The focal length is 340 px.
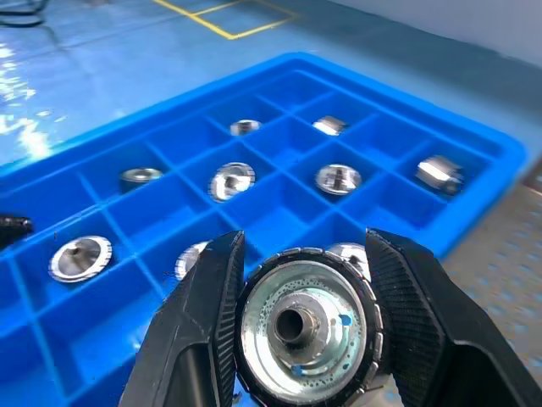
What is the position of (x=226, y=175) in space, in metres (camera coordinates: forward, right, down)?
(0.251, -0.030, -0.021)

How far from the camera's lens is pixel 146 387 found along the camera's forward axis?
0.054m

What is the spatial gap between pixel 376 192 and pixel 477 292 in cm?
8.9

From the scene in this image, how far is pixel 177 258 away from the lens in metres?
0.208

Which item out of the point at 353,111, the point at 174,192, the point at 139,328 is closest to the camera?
the point at 139,328

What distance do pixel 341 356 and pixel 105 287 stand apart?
154 mm

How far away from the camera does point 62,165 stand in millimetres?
223

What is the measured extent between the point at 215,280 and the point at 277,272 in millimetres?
19

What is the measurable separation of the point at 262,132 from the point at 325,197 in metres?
0.074

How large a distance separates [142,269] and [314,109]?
19.5cm

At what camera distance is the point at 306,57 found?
0.313 metres

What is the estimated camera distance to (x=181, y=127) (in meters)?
0.271

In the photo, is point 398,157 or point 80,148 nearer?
point 80,148

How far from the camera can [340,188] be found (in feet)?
0.790

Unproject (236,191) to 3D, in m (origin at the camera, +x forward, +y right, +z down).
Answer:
(0.244, -0.022, -0.009)

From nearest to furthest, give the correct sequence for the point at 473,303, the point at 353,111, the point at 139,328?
the point at 473,303 → the point at 139,328 → the point at 353,111

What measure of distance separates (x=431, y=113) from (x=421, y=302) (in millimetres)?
221

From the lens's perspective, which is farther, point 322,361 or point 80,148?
point 80,148

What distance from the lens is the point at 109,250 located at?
8.15 inches

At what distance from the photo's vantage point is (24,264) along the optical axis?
0.634 ft

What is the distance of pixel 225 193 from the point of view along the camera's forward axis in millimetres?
243

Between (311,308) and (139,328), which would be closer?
(311,308)

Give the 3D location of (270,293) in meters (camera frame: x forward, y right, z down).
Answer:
(0.084, 0.001, 0.023)
